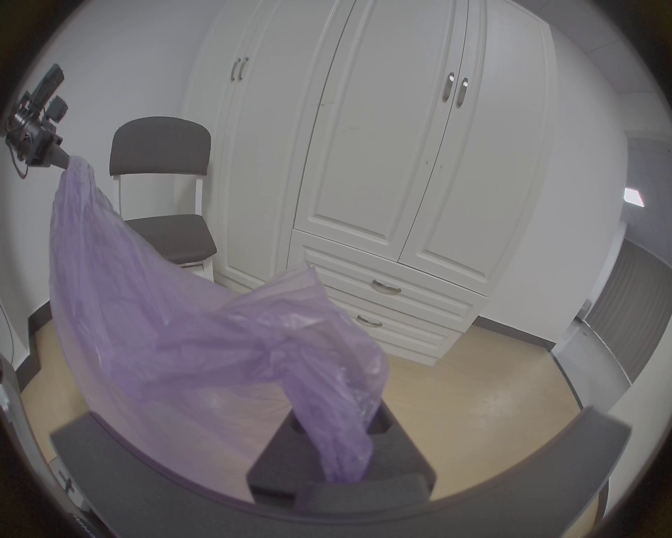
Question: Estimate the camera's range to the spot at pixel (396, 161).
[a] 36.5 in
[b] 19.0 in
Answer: b

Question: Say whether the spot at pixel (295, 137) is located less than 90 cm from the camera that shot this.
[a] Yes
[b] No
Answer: a

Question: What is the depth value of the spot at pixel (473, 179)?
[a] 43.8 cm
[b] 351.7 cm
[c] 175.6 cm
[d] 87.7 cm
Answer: a

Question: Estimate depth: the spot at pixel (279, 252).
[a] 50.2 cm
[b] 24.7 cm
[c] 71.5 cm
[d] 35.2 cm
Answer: c

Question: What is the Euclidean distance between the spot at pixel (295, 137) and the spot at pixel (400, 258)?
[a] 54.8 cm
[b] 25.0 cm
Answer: a

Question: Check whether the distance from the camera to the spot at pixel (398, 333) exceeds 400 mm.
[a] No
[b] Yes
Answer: b

